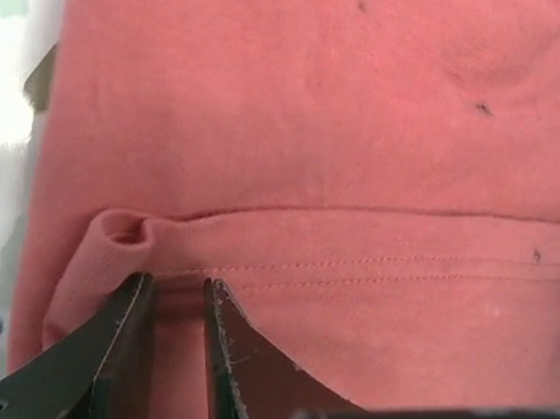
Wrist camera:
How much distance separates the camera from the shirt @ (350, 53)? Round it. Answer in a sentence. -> It's 7 inches away.
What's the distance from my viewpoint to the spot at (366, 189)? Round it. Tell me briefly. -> Somewhere near 7 inches.
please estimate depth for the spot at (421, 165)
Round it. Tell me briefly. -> Depth: 8 inches.
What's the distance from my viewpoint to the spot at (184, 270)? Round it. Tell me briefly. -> 6 inches from the camera.
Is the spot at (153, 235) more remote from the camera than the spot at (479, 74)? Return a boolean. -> false
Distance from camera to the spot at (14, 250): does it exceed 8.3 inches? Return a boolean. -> false
